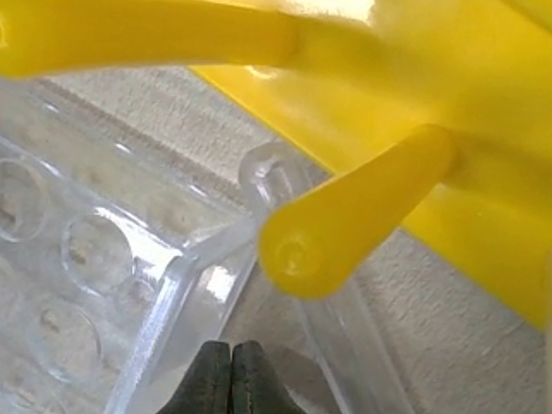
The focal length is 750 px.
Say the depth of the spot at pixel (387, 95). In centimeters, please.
about 12.1 cm

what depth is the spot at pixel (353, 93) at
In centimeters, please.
about 12.3 cm

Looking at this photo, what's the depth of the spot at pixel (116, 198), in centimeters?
about 15.7 cm

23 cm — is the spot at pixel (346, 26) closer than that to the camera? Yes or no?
yes

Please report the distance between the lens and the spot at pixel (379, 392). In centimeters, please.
about 14.5 cm

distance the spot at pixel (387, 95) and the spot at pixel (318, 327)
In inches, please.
about 2.0 in

